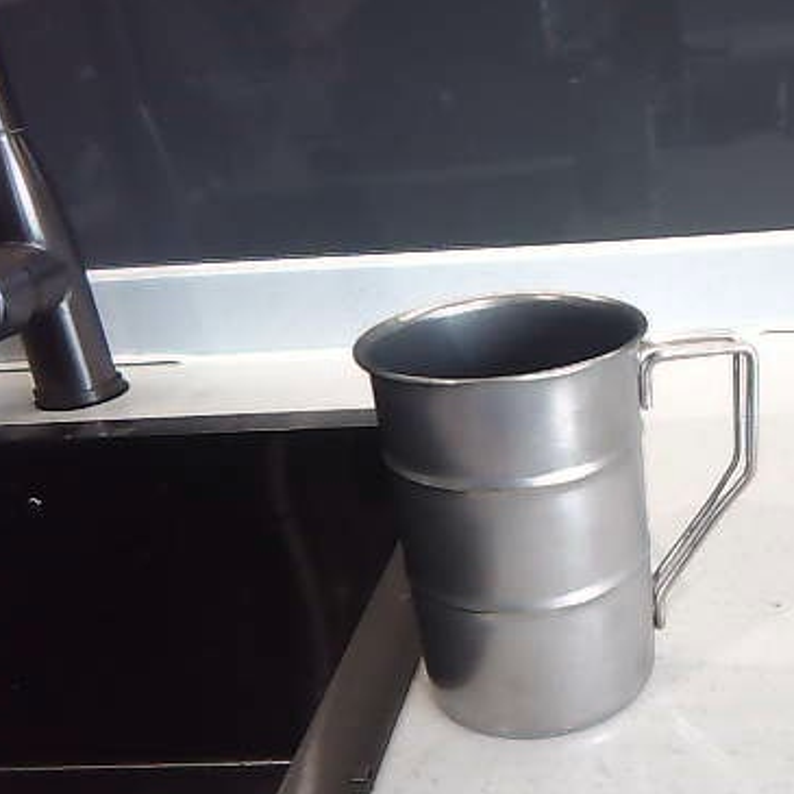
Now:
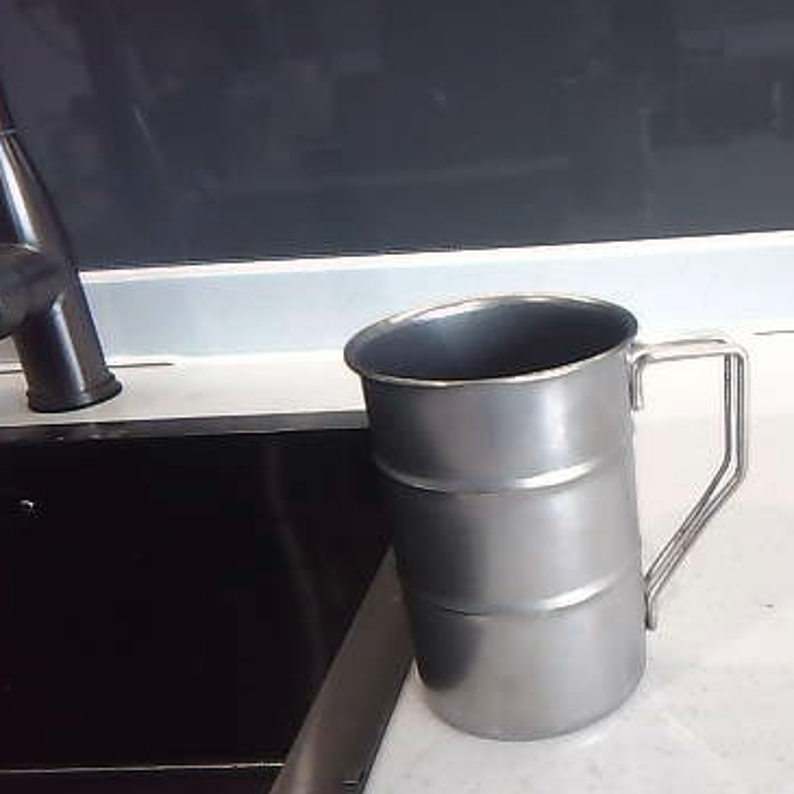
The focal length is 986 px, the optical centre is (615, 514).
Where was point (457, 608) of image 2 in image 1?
[466, 606]
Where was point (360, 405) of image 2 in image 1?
[368, 404]
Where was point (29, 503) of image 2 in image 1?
[36, 501]
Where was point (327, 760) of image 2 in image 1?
[334, 758]
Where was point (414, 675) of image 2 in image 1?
[422, 674]
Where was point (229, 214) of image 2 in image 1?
[235, 213]
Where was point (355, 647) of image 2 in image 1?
[363, 645]
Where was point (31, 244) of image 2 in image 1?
[38, 243]
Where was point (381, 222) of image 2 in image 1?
[387, 222]
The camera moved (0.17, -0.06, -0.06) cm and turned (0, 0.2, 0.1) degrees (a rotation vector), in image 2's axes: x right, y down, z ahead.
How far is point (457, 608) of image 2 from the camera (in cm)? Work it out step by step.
Match in image 1: (466, 606)
Lens distortion: small
Corrected for the turn = (466, 606) rotated by (0, -0.2, -0.1) degrees = (463, 606)
Disparity in x = 463 - 457 = 6 px, too small to triangulate
Depth: about 25.8 cm
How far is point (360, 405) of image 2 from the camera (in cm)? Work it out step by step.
Match in image 1: (368, 404)
Lens distortion: small
Corrected for the turn = (368, 404) rotated by (0, -0.2, -0.1) degrees = (364, 404)
Disparity in x = 364 - 360 = 4 px, too small to triangulate
Depth: about 51.4 cm
